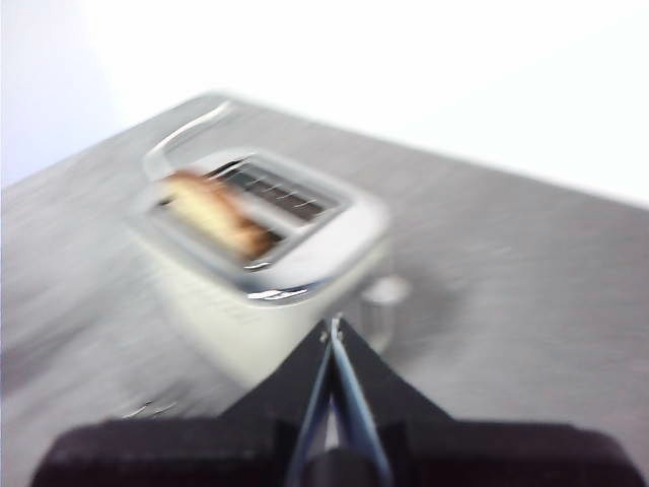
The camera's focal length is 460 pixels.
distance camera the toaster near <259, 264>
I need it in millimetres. 371
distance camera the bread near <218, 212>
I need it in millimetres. 390
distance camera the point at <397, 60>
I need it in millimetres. 772
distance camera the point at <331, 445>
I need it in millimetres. 406
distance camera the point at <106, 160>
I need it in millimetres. 917
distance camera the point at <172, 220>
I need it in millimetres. 431
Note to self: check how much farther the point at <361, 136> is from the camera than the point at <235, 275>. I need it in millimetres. 527
